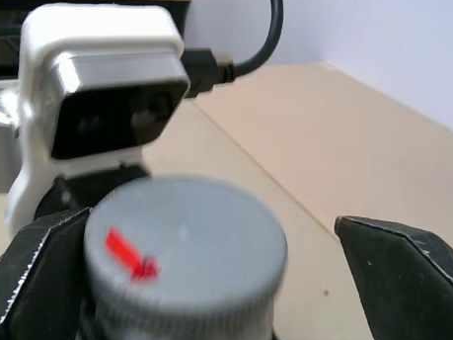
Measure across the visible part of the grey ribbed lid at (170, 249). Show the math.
True span ~ 4.4 cm
Endpoints: (85, 249), (286, 249)
Apparent span = 286 - 85 = 201 px
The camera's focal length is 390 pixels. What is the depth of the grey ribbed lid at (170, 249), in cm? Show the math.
Depth = focal length * true span / apparent span = 390 * 4.4 / 201 = 8.5 cm
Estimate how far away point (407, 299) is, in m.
0.073
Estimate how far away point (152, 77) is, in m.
0.110
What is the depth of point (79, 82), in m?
0.101
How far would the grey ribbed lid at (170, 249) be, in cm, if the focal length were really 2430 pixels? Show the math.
Depth = focal length * true span / apparent span = 2430 * 4.4 / 201 = 53.2 cm
